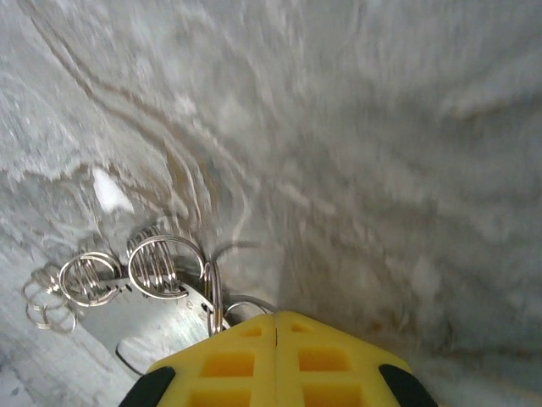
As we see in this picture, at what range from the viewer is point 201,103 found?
3.03 inches

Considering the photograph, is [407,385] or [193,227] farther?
[193,227]

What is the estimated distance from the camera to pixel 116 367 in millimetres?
212

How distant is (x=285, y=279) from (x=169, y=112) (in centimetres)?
5.3

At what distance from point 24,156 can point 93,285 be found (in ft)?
0.221

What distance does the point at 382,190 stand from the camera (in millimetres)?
62

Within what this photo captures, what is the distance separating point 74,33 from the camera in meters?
0.091

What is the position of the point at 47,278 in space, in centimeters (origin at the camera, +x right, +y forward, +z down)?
(-14.2, 20.7, 4.7)

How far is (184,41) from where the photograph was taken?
7.2 cm

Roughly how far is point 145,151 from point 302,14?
61 millimetres

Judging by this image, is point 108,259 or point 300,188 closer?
point 300,188

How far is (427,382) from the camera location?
3.03 inches

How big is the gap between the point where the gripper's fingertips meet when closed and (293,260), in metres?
0.024

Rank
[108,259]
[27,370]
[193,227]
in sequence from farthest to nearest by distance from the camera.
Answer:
[27,370] > [108,259] > [193,227]

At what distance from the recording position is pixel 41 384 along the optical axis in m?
0.441

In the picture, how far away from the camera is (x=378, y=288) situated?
7.3cm

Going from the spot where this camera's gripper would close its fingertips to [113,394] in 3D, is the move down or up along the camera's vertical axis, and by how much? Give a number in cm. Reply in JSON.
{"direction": "down", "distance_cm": 11.0}

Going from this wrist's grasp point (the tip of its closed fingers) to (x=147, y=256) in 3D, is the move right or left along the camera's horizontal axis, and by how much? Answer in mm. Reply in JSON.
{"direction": "left", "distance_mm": 46}

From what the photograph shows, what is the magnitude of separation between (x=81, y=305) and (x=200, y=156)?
0.147m

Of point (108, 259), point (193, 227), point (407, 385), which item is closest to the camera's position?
point (407, 385)

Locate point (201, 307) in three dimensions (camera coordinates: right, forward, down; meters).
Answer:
(-0.025, 0.116, 0.036)

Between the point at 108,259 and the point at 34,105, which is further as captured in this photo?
the point at 108,259

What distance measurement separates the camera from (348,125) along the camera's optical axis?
60 mm

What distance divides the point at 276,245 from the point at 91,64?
7.2 cm

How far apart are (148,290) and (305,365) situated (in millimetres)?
77

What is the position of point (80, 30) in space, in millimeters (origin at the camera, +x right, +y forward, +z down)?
(-52, 89, -47)

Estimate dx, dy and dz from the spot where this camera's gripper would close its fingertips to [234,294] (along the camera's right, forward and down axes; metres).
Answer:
(-0.013, 0.010, -0.007)
